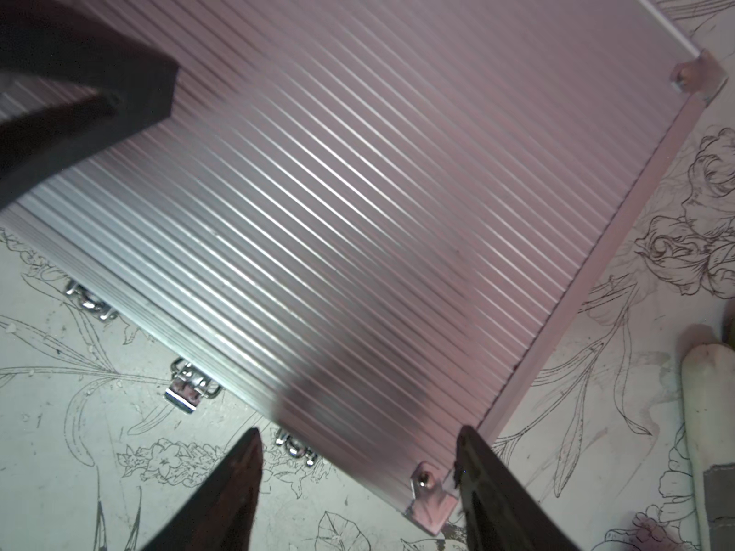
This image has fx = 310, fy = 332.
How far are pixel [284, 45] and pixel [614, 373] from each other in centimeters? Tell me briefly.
About 24.8 centimetres.
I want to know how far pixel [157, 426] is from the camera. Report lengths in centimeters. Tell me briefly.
Close to 17.3 centimetres.
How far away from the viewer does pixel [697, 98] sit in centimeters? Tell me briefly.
Looks like 13.2 centimetres.
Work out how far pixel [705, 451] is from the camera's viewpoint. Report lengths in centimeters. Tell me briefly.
Somewhere near 20.3 centimetres.
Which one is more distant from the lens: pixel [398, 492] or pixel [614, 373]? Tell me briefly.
Pixel [614, 373] is deeper.
